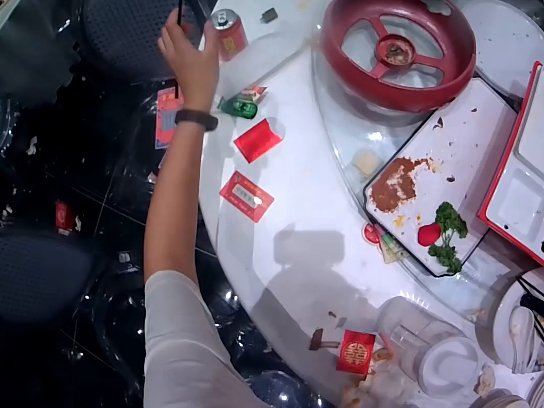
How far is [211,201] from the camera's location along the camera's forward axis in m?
0.58

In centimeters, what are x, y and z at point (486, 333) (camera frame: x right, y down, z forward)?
(40.0, 26.0, 46.7)

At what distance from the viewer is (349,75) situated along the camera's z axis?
45.8 cm

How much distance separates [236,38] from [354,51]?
237mm

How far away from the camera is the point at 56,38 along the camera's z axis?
121.3 centimetres

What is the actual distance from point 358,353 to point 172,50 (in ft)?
1.81

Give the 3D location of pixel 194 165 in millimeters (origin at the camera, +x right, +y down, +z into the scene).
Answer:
(-103, -50, 408)

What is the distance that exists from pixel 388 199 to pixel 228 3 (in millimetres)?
583

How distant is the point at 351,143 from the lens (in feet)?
1.79

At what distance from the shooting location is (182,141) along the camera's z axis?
387mm

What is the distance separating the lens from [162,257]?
0.36 metres

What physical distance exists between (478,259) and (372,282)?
211 mm

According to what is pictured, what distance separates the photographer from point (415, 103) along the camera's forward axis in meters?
0.45

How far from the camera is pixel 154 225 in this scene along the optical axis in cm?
37.2

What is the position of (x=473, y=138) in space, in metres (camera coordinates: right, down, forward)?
(0.359, -0.116, 0.475)

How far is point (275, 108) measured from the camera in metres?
0.58

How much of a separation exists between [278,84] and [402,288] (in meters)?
0.44
